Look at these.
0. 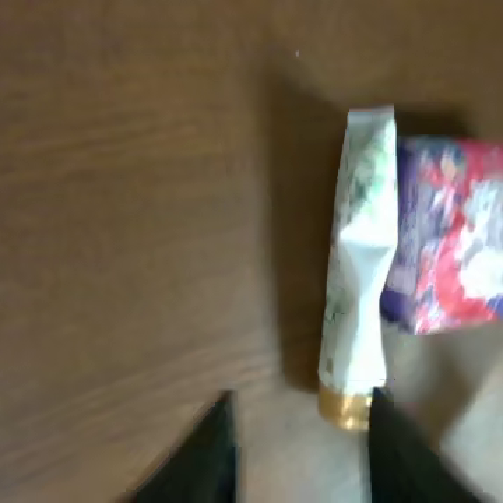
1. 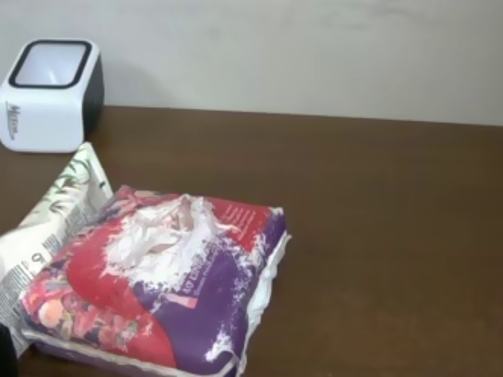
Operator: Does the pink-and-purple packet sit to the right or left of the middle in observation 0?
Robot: right
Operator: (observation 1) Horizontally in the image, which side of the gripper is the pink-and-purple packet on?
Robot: left
